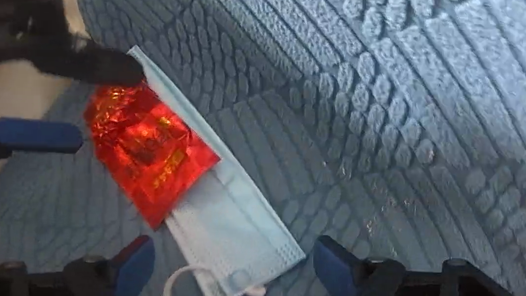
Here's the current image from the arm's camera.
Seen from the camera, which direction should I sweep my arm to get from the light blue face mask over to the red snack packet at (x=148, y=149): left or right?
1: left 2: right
1

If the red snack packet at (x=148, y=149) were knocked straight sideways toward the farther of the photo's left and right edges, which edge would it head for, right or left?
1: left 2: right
2

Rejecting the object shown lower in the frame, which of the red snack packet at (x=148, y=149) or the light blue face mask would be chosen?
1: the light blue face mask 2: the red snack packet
2

